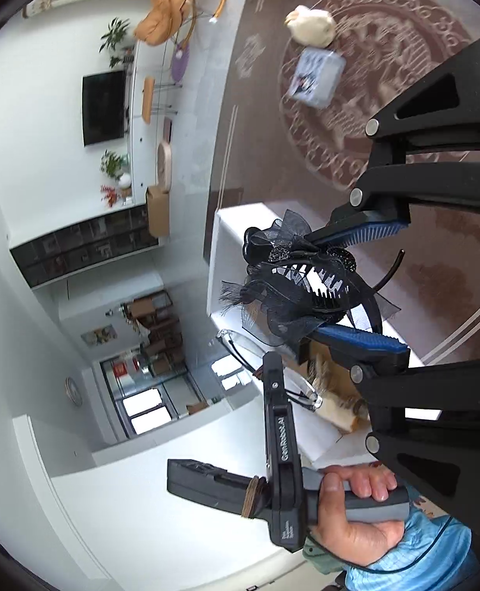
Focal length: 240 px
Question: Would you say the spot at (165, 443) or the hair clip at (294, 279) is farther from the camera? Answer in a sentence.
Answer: It's the spot at (165, 443).

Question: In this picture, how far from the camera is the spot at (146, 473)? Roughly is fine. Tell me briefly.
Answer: Maybe 58 in.

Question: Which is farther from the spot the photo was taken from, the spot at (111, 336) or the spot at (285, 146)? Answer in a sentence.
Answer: The spot at (111, 336) is more distant.

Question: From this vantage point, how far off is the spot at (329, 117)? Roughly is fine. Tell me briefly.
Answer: Maybe 10 in.

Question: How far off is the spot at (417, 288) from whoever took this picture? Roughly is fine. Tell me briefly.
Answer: Roughly 9 in from the viewpoint.

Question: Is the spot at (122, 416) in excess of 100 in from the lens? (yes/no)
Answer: Yes

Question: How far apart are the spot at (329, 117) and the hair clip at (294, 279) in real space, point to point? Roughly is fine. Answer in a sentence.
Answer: That's roughly 11 in.

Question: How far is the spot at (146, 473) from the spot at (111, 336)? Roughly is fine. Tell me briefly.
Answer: Best guess: 145 in.

